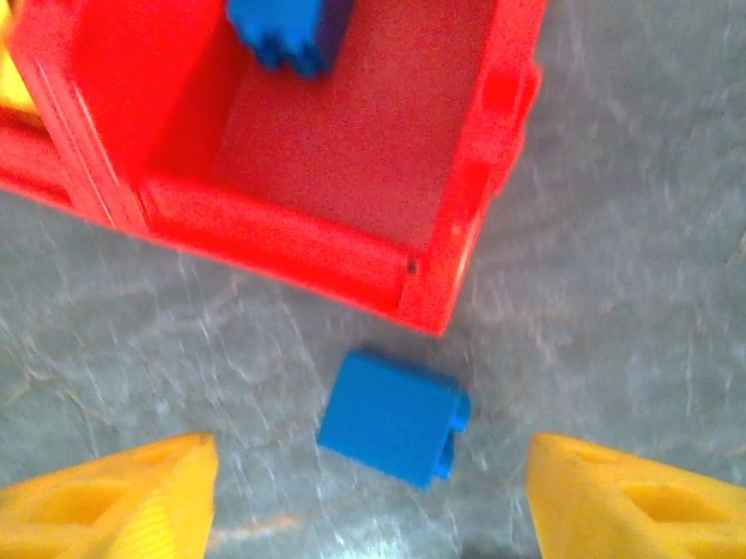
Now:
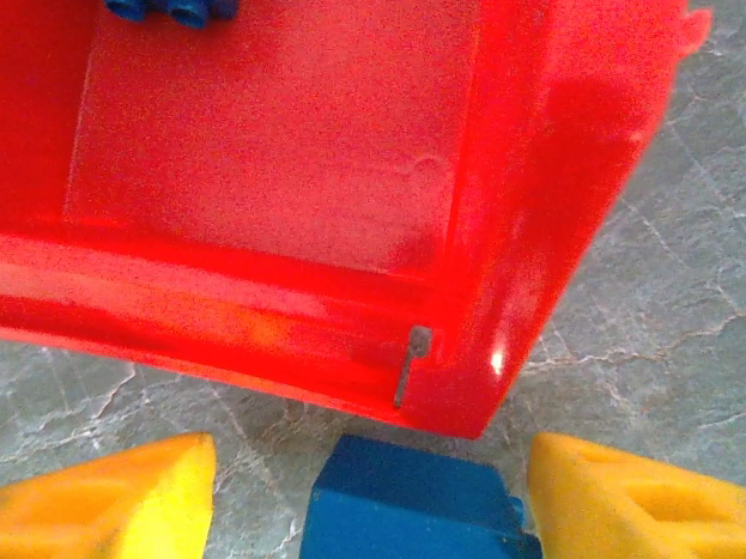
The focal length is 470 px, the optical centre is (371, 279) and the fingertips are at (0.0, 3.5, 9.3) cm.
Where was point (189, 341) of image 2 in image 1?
[282, 259]
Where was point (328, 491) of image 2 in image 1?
[353, 359]
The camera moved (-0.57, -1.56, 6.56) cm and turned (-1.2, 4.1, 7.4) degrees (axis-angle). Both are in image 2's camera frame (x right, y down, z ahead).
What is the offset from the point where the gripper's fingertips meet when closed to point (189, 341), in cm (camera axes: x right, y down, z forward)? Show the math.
Match in image 1: (282, 259)
Lens distortion: small
With the camera's turn undone = (282, 259) rotated by (1.2, -4.1, -7.4) degrees = (244, 263)
Disparity in y = 263 - 341 = -78 px
Pixels from centre = 263 - 279 = -16 px
Depth = (focal length × move down - pixels from centre × move ahead) / disparity = (470 × (-1.56) - (-16) × 6.56) / (-78) = (-733.2 - (-104.96)) / (-78) = -628.24 / (-78) = 8.1 cm
Right of the camera = (x - centre x) × depth / focal length = (189 - 371) × 8.1 / 470 = -3.1 cm
Down from the camera = (y - centre y) × depth / focal length = (341 - 279) × 8.1 / 470 = 1.1 cm
From the fingertips = (right, down, depth) - fingertips = (-3.1, 1.1, 8.1) - (0.0, 3.5, 9.3) = (-3.1, -2.4, -1.2) cm
Would closing now pinch that exact spot? no
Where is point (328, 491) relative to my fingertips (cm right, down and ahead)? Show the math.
Match in image 1: (353, 359)
Lens distortion: small
With the camera's turn undone = (353, 359) rotated by (1.2, -4.1, -7.4) degrees = (329, 353)
Disparity in y = 353 - 491 = -138 px
Pixels from centre = 353 - 279 = 74 px
Depth = (focal length × move down - pixels from centre × move ahead) / disparity = (470 × (-1.56) - 74 × 6.56) / (-138) = (-733.2 - 485.44) / (-138) = -1218.64 / (-138) = 8.8 cm
Right of the camera = (x - centre x) × depth / focal length = (328 - 371) × 8.8 / 470 = -0.8 cm
Down from the camera = (y - centre y) × depth / focal length = (491 - 279) × 8.8 / 470 = 4.0 cm
From the fingertips = (right, down, depth) - fingertips = (-0.8, 4.0, 8.8) - (0.0, 3.5, 9.3) = (-0.8, 0.5, -0.5) cm
Would closing now pinch that exact spot? yes
